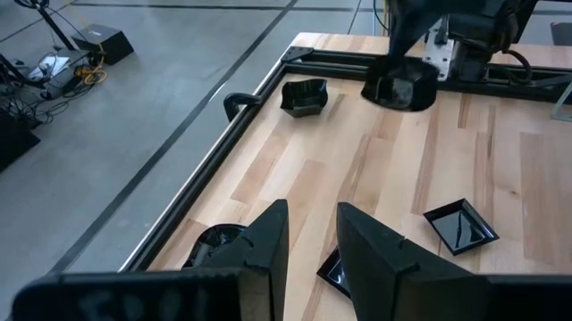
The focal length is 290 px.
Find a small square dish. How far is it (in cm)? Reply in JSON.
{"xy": [459, 226], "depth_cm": 36.6}
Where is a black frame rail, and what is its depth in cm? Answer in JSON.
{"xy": [340, 65], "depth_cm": 62.9}
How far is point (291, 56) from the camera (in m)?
0.67
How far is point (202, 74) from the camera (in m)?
2.38
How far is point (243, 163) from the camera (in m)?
0.51
